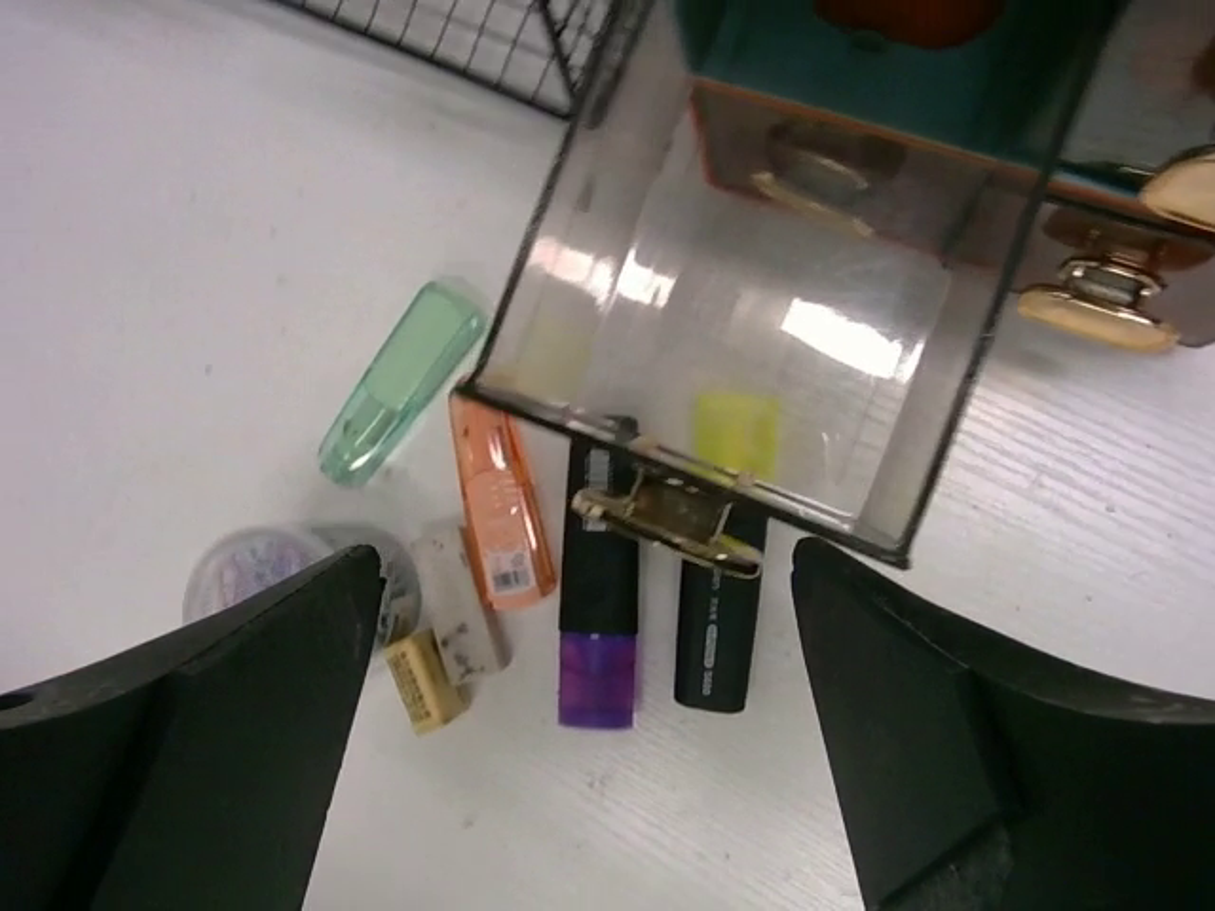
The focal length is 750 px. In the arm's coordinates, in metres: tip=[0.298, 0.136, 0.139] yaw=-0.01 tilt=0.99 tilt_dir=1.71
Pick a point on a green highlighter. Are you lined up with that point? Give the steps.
Green highlighter: at (441, 327)
Spot straight below the gripper: (670, 549)
Offset right in the picture ≈ -0.079 m
Offset up in the picture ≈ 0.080 m
Picture right, in the arm's axes = (cos(yaw), sin(yaw)) = (cos(-0.01), sin(-0.01)) = (1.000, -0.010)
Picture up, in the arm's axes = (-sin(yaw), cos(yaw)) = (0.010, 1.000)
Move = offset right × picture right + offset up × picture up = -0.079 × (1.000, -0.010) + 0.080 × (0.010, 1.000) = (-0.078, 0.081) m
Target = tip + move = (0.298, 0.136) + (-0.078, 0.081) = (0.220, 0.217) m
Length of the move = √((-0.078)² + 0.081²) = 0.112 m
Lined up (within 0.02 m)? 0.112 ≥ 0.02, so no
